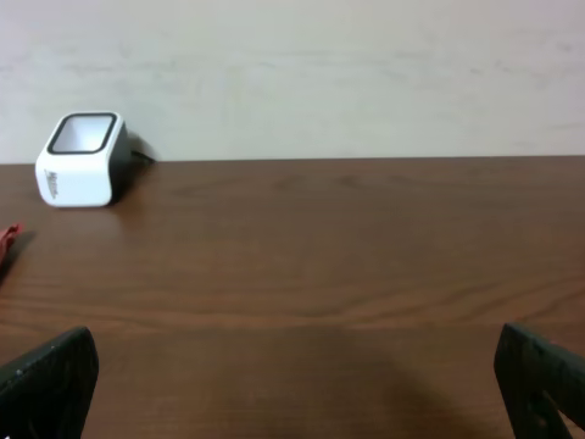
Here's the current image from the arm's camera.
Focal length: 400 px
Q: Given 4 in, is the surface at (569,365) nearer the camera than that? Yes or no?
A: yes
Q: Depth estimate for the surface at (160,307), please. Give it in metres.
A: 0.338 m
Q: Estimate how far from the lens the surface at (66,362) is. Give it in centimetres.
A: 8.1 cm
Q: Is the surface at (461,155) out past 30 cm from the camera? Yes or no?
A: yes
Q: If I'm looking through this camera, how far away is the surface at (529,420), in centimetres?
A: 8.3 cm
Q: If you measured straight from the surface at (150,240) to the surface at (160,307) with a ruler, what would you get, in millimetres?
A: 107 mm
